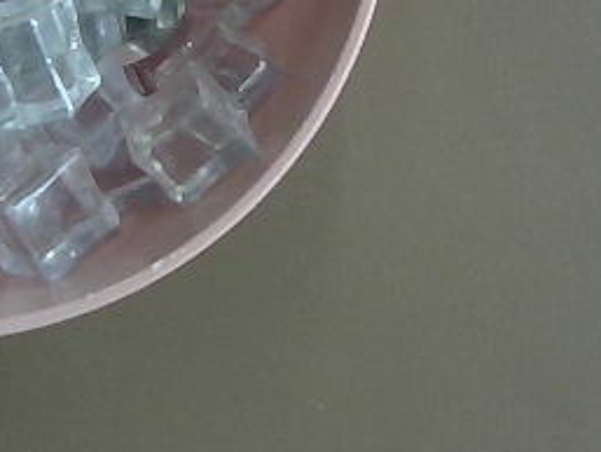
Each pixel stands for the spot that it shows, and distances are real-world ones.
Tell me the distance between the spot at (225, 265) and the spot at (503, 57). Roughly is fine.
4 inches

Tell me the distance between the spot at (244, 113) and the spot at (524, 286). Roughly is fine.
5 inches

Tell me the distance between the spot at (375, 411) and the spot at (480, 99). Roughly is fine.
4 inches

